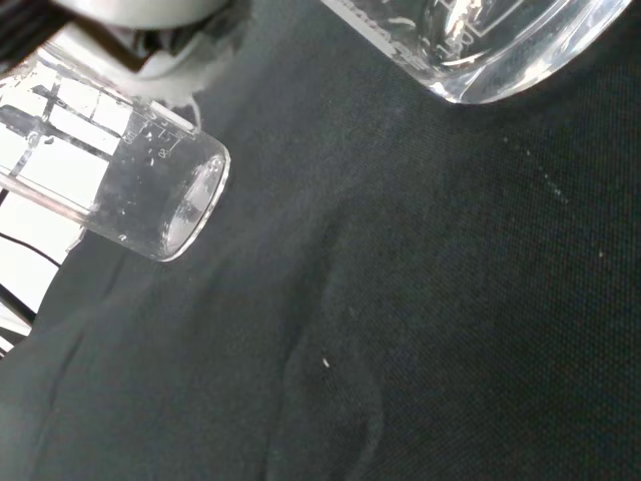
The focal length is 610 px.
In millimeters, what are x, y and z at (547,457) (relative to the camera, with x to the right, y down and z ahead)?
(31, 30, 85)

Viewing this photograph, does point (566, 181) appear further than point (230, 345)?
No

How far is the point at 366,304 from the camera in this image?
13.7 centimetres

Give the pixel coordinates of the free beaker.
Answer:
[131, 189]

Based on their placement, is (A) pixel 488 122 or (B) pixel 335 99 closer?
(A) pixel 488 122

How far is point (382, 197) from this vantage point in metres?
0.153

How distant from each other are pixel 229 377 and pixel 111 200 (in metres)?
0.116

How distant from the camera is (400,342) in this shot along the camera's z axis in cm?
12.1

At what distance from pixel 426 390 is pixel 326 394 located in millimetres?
30

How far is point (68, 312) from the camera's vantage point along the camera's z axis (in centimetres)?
41.8

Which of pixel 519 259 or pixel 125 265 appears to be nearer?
pixel 519 259

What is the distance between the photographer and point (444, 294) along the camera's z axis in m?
0.118

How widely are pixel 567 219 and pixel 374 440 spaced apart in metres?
0.053

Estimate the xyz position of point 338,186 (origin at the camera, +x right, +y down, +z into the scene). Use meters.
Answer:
(0.004, -0.016, 0.177)

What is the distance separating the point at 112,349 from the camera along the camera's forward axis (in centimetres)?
28.6

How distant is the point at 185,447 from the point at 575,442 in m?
0.123

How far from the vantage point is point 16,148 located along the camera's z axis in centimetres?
23.2

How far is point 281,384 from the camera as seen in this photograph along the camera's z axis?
0.492ft
